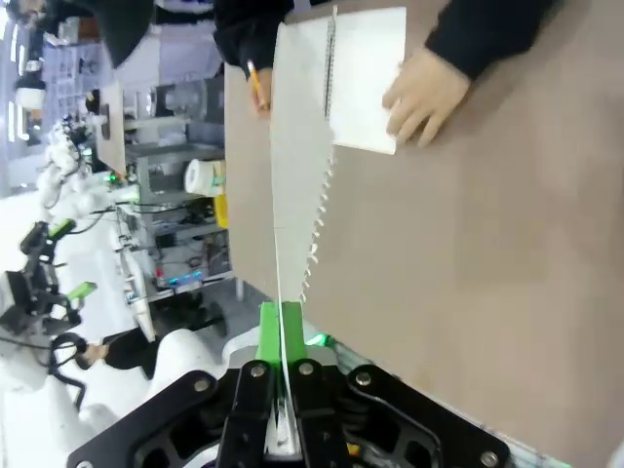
Query: How far do you reckon point [378, 213] is from point [196, 82] (centimeters)?
Result: Approx. 180.3 cm.
Query: Point [378, 213] is it farther from camera than point [196, 82]?
Result: No.
Query: Where along the depth axis is point [183, 334], counting from the camera (centimeters)?
Result: Approx. 79.5 cm.
Query: Estimate how far from the lens point [367, 346] is. Report lengths in centimeters.
Result: Approx. 59.9 cm.
Query: Which of these is closer to the viewer: point [253, 412] or point [502, 377]?
Result: Point [253, 412].
